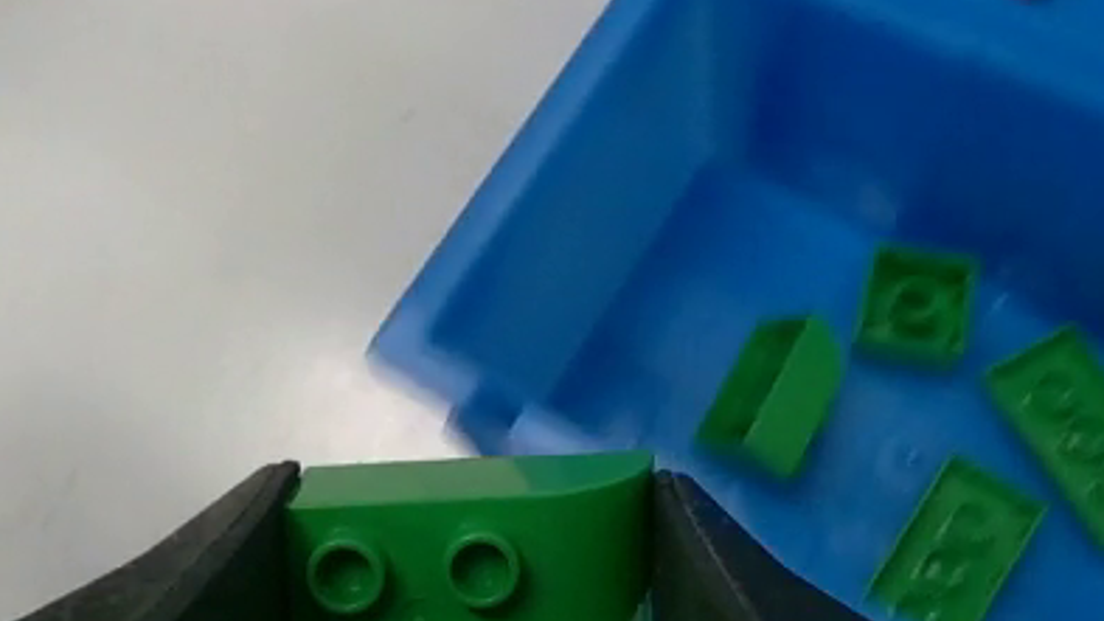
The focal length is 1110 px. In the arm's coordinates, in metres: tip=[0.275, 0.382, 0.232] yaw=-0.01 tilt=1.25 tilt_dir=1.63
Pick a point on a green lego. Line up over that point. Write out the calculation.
Green lego: pixel (470, 591)
Where the gripper would land: (473, 498)
Error right in the image: about 0.004 m
Error up in the image: about -0.015 m
Image right, in the arm's axes = (cos(yaw), sin(yaw)) = (cos(-0.01), sin(-0.01)) = (1.000, -0.010)
Image up, in the arm's axes = (-sin(yaw), cos(yaw)) = (0.010, 1.000)
Move = error right * image right + error up * image up = 0.004 * (1.000, -0.010) + (-0.015) * (0.010, 1.000) = (0.004, -0.015) m
Target = tip + move = (0.275, 0.382) + (0.004, -0.015) = (0.279, 0.367) m
Distance to move = sqrt(0.004^2 + (-0.015)^2) = 0.016 m
Lined up to begin with (within 0.02 m)? 0.016 < 0.02, so yes
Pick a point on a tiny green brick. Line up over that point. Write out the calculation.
Tiny green brick: pixel (970, 532)
Where the gripper would land: (473, 498)
Error right in the image: about 0.103 m
Error up in the image: about 0.036 m (as if seen from straight overhead; perspective puts the point's pixel below the landing spot)
Image right, in the arm's axes = (cos(yaw), sin(yaw)) = (cos(-0.01), sin(-0.01)) = (1.000, -0.010)
Image up, in the arm's axes = (-sin(yaw), cos(yaw)) = (0.010, 1.000)
Move = error right * image right + error up * image up = 0.103 * (1.000, -0.010) + 0.036 * (0.010, 1.000) = (0.103, 0.035) m
Target = tip + move = (0.275, 0.382) + (0.103, 0.035) = (0.378, 0.417) m
Distance to move = sqrt(0.103^2 + 0.035^2) = 0.109 m
Lined up to begin with (within 0.02 m)? 0.109 >= 0.02, so no
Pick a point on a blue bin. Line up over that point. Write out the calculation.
Blue bin: pixel (793, 96)
Where the gripper would land: (473, 498)
Error right in the image: about 0.058 m
Error up in the image: about 0.157 m
Image right, in the arm's axes = (cos(yaw), sin(yaw)) = (cos(-0.01), sin(-0.01)) = (1.000, -0.010)
Image up, in the arm's axes = (-sin(yaw), cos(yaw)) = (0.010, 1.000)
Move = error right * image right + error up * image up = 0.058 * (1.000, -0.010) + 0.157 * (0.010, 1.000) = (0.060, 0.156) m
Target = tip + move = (0.275, 0.382) + (0.060, 0.156) = (0.335, 0.538) m
Distance to move = sqrt(0.060^2 + 0.156^2) = 0.167 m
Lined up to begin with (within 0.02 m)? 0.167 >= 0.02, so no
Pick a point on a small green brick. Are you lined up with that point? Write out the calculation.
Small green brick: pixel (920, 288)
Where the gripper would land: (473, 498)
Error right in the image: about 0.095 m
Error up in the image: about 0.111 m
Image right, in the arm's axes = (cos(yaw), sin(yaw)) = (cos(-0.01), sin(-0.01)) = (1.000, -0.010)
Image up, in the arm's axes = (-sin(yaw), cos(yaw)) = (0.010, 1.000)
Move = error right * image right + error up * image up = 0.095 * (1.000, -0.010) + 0.111 * (0.010, 1.000) = (0.096, 0.110) m
Target = tip + move = (0.275, 0.382) + (0.096, 0.110) = (0.371, 0.492) m
Distance to move = sqrt(0.096^2 + 0.110^2) = 0.146 m
Lined up (within 0.02 m)? 0.146 >= 0.02, so no
